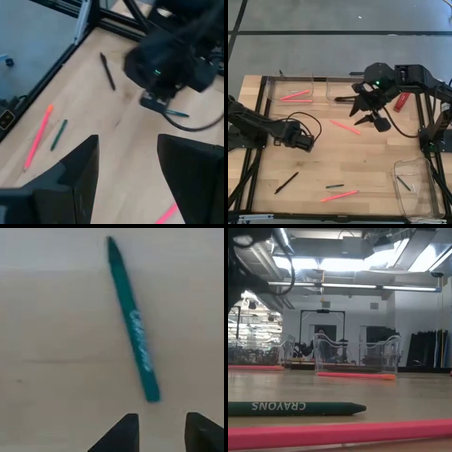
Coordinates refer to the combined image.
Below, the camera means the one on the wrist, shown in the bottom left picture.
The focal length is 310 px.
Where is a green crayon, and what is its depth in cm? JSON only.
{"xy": [132, 318], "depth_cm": 16.5}
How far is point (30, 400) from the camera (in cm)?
17.6
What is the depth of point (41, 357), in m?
0.172
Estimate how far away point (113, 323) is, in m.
0.169
